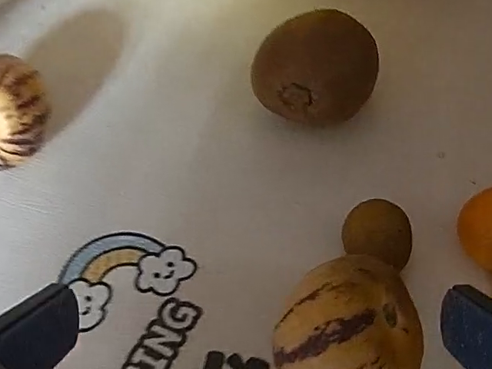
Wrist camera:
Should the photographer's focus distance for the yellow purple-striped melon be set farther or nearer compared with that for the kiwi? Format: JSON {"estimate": "nearer"}
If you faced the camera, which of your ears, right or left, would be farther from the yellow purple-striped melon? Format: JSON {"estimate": "right"}
